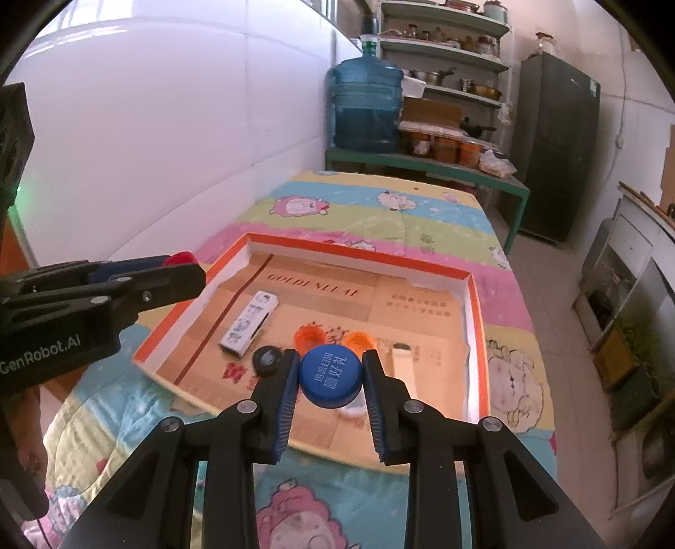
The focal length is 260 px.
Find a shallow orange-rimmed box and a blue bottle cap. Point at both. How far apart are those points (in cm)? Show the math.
Shallow orange-rimmed box: pixel (475, 295), depth ≈ 24.9 cm
Blue bottle cap: pixel (330, 375), depth ≈ 10.9 cm
Difference across the image ≈ 15.7 cm
Depth difference = 24.9 − 10.9 = 14.0 cm
Distance = √(difference across the image² + depth difference²) = √(15.7² + 14.0²) = 21.0 cm
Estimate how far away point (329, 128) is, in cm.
87.4
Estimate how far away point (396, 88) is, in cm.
72.6
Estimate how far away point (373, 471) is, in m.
0.153
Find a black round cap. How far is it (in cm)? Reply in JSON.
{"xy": [266, 359], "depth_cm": 21.3}
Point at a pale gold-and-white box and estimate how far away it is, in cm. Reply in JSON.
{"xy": [402, 365], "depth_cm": 20.3}
